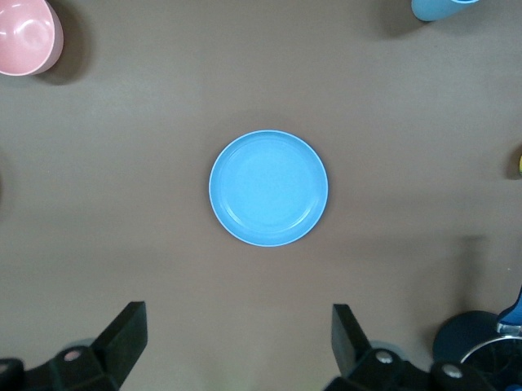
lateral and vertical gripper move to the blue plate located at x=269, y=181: right by 0.025 meters, then up by 0.042 meters
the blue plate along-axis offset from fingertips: 0.382 meters
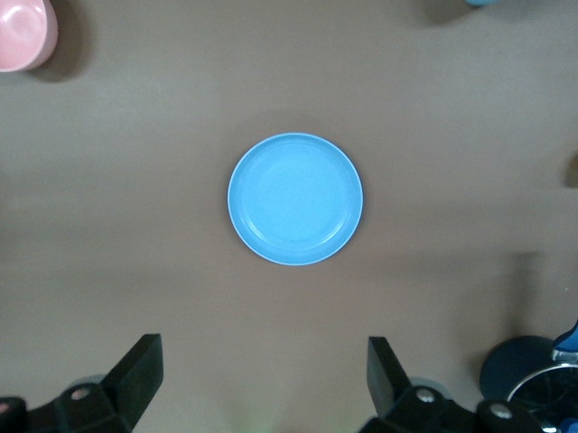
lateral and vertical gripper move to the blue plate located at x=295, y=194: right by 0.021 meters, then up by 0.053 meters
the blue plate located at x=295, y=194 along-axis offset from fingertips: 0.371 meters
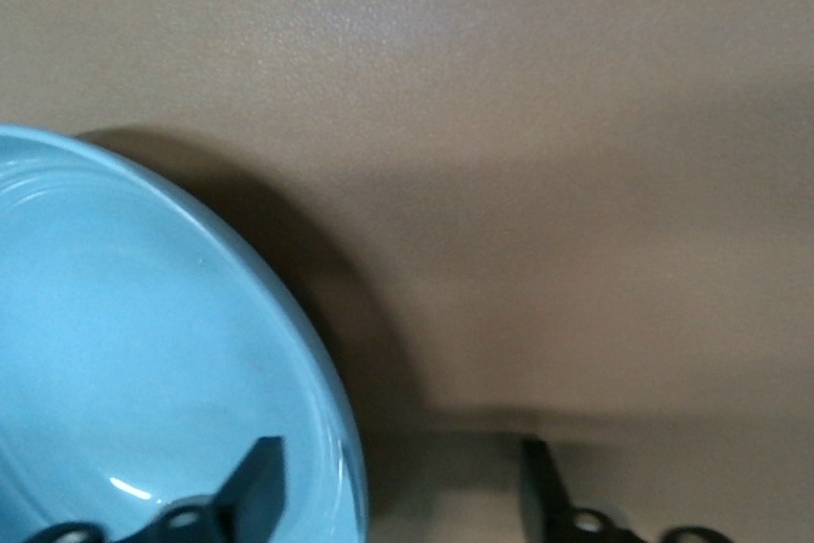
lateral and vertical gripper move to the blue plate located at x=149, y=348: left by 0.083 meters, then up by 0.031 meters
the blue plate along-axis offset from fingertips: 0.016 meters
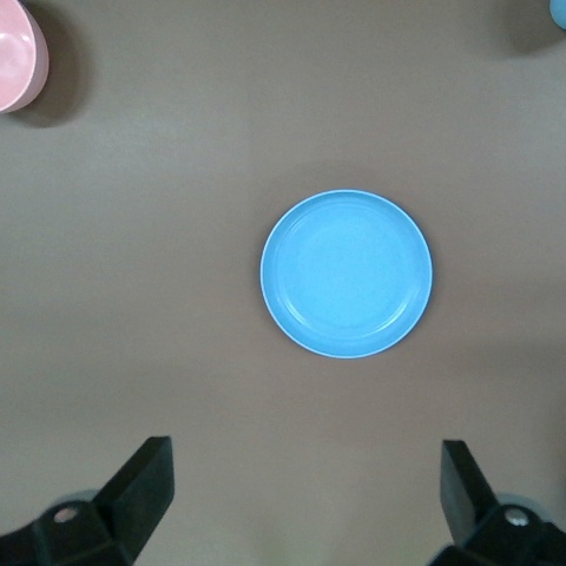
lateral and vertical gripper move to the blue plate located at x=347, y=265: right by 0.021 meters, then up by 0.038 meters
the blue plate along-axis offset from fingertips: 0.384 meters
